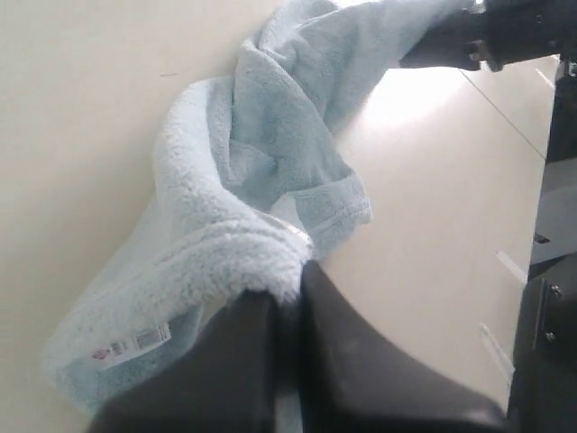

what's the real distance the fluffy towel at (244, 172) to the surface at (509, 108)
0.585 metres.
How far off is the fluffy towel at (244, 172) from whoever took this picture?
0.366 metres.
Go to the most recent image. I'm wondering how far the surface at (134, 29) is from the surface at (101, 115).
0.107 metres.
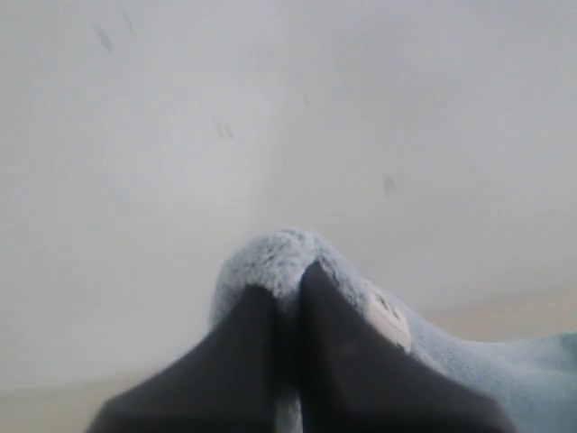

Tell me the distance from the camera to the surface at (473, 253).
0.673 metres.
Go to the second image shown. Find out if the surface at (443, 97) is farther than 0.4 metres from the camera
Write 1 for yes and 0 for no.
1
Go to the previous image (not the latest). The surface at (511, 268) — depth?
0.553 metres.
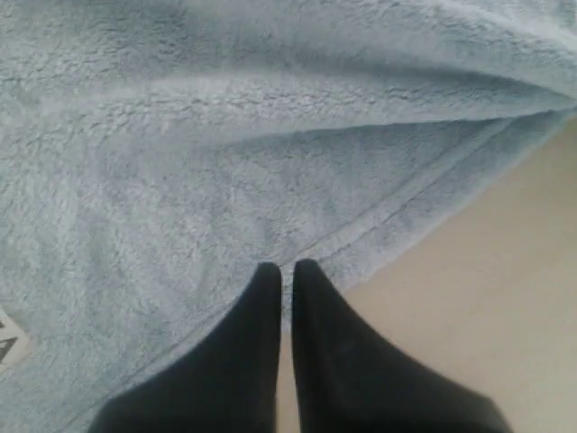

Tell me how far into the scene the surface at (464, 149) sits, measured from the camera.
0.197 metres.
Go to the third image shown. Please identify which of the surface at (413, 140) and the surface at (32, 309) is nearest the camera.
The surface at (32, 309).
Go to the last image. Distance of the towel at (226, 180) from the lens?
0.173 metres.
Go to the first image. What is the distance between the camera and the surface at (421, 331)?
0.428 metres.
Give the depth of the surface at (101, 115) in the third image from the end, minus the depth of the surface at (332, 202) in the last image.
0.174 metres.
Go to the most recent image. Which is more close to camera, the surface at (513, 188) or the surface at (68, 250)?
The surface at (68, 250).
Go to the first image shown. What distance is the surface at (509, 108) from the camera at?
0.759 metres.
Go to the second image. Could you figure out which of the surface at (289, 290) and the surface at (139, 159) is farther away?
The surface at (139, 159).
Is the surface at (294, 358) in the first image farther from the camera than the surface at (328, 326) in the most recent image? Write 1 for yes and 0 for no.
1
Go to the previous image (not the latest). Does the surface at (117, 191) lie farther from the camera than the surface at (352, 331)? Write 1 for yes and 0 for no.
1
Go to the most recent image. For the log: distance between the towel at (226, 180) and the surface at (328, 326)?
0.101 metres.
